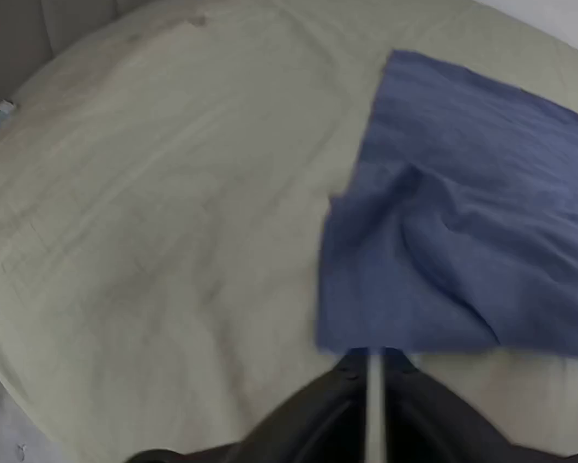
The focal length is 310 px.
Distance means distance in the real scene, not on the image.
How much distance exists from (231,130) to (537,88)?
45.7 centimetres

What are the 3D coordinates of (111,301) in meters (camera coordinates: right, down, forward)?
(-0.113, 0.043, 0.176)

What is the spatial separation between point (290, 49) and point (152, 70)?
0.171m

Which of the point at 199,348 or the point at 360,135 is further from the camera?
the point at 360,135

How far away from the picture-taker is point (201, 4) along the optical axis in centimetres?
47.3

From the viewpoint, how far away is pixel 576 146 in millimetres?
246

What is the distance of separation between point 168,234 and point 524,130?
0.363 meters

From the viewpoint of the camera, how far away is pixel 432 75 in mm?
320

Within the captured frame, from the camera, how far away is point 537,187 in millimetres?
211

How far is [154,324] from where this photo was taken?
0.168 meters

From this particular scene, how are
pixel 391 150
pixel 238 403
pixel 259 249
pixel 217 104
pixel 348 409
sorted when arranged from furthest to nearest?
pixel 217 104 > pixel 391 150 > pixel 259 249 > pixel 238 403 > pixel 348 409

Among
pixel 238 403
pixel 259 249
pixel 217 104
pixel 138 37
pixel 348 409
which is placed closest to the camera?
pixel 348 409

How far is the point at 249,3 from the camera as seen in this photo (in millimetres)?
463

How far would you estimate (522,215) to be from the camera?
0.184 metres

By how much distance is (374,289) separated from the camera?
170 millimetres

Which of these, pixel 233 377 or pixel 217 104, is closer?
pixel 233 377

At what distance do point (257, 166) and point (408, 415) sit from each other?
7.82 inches

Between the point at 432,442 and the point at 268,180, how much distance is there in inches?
7.65

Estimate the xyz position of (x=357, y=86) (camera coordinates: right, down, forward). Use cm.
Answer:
(6.6, -15.2, 29.7)

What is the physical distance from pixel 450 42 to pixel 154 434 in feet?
1.936

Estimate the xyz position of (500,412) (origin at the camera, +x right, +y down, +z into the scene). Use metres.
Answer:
(0.111, 0.107, 0.127)

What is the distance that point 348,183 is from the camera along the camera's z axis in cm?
22.1
